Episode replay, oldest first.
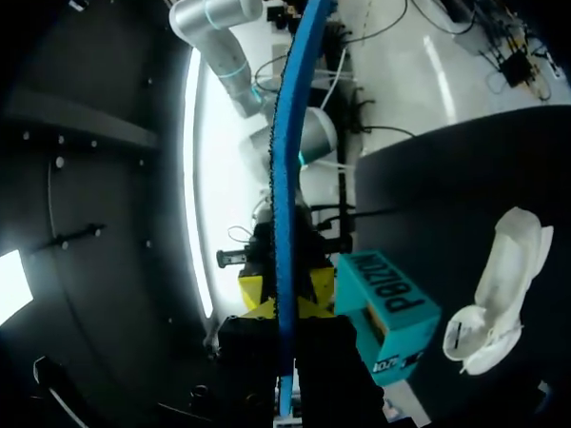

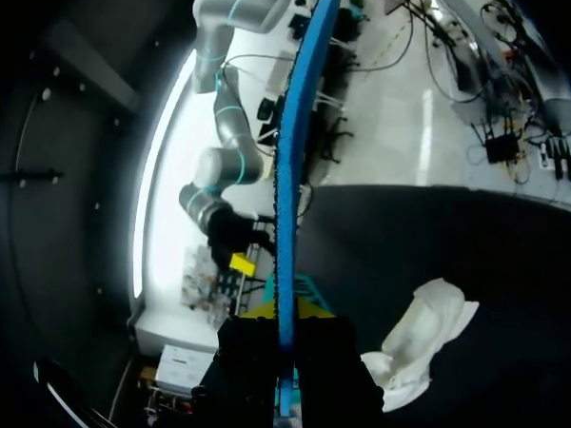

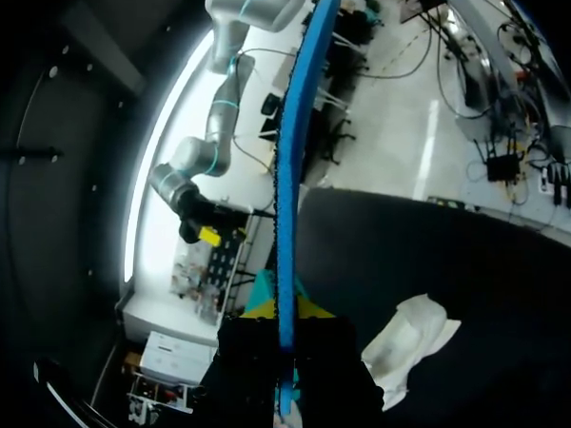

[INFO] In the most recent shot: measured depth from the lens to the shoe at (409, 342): 0.2 metres
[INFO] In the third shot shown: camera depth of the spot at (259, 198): 3.1 metres
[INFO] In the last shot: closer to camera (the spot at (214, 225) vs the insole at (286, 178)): the insole at (286, 178)
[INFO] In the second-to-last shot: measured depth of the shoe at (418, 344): 0.2 metres
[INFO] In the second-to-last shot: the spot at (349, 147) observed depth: 2.2 metres
